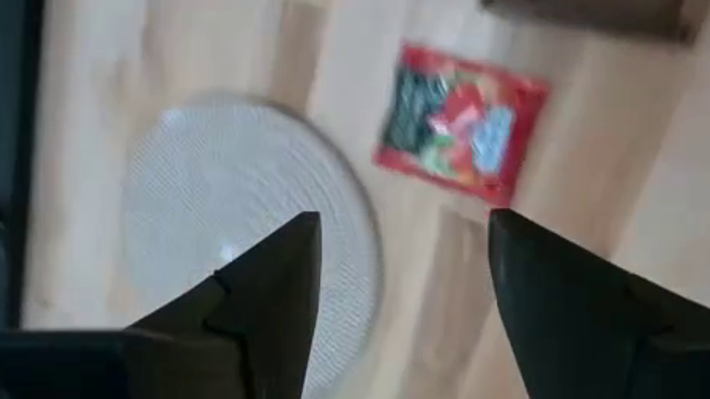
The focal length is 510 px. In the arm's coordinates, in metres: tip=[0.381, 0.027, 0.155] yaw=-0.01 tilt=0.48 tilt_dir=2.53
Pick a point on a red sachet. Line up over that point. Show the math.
Red sachet: at (464, 142)
Spot straight below the gripper: (507, 162)
Offset right in the picture ~ -0.021 m
Offset up in the picture ~ 0.009 m
Picture right, in the arm's axes = (cos(yaw), sin(yaw)) = (cos(-0.01), sin(-0.01)) = (1.000, -0.010)
Picture up, in the arm's axes = (-sin(yaw), cos(yaw)) = (0.010, 1.000)
Move = offset right * picture right + offset up * picture up = -0.021 * (1.000, -0.010) + 0.009 * (0.010, 1.000) = (-0.021, 0.009) m
Target = tip + move = (0.381, 0.027) + (-0.021, 0.009) = (0.360, 0.036) m
Distance to move = sqrt((-0.021)**2 + 0.009**2) = 0.023 m
Lined up before the move (within 0.02 m)? 0.023 >= 0.02, so no
